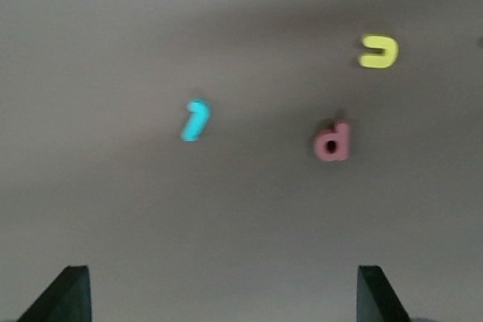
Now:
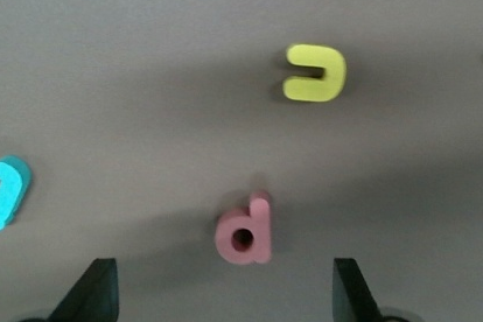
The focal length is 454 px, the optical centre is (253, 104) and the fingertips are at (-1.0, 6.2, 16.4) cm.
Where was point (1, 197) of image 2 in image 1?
[193, 122]
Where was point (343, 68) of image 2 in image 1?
[396, 49]
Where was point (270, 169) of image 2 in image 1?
[348, 107]
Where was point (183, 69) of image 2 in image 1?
[301, 48]
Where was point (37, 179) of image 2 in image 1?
[214, 111]
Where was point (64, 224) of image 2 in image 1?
[228, 138]
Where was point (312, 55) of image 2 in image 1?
[377, 41]
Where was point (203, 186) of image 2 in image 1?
[307, 116]
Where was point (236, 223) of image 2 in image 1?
[327, 138]
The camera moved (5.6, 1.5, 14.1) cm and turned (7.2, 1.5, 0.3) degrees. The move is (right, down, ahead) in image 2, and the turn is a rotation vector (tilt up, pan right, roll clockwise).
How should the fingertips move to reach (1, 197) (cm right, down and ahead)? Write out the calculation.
In image 1: (193, 122)
Lens distortion: small
Without the rotation = (193, 122) rotated by (-7.2, -1.5, -0.3) degrees = (180, 180)
Parallax in x = 180 - 1 = 179 px
Pixels from centre = 180 - 253 = -73 px
Depth = (focal length × move right - pixels from centre × move ahead) / parallax = (454 × 5.6 - (-73) × 14.1) / 179 = (2542.4 - (-1029.3)) / 179 = 3571.7 / 179 = 20.0 cm
Right of the camera ≈ -11.3 cm
Down from the camera ≈ 4.1 cm
Offset = (right, down, depth) - fingertips = (-11.3, 4.1, 20.0) - (-1.0, 6.2, 16.4) = (-10.3, -2.1, 3.6) cm
Would the fingertips close on that exact spot? no
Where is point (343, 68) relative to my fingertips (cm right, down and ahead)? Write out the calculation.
In image 1: (396, 49)
Lens distortion: small
Without the rotation = (396, 49) rotated by (-7.2, -1.5, -0.3) degrees = (382, 106)
Parallax in x = 382 - 343 = 39 px
Pixels from centre = 382 - 253 = 129 px
Depth = (focal length × move right - pixels from centre × move ahead) / parallax = (454 × 5.6 - 129 × 14.1) / 39 = (2542.4 - 1818.9) / 39 = 723.5 / 39 = 18.6 cm
Right of the camera = (x - centre x) × depth / focal length = (343 - 253) × 18.6 / 454 = 3.7 cm
Down from the camera = (y - centre y) × depth / focal length = (68 - 104) × 18.6 / 454 = -1.5 cm
Offset = (right, down, depth) - fingertips = (3.7, -1.5, 18.6) - (-1.0, 6.2, 16.4) = (4.7, -7.7, 2.2) cm
Would the fingertips close on that exact spot? no
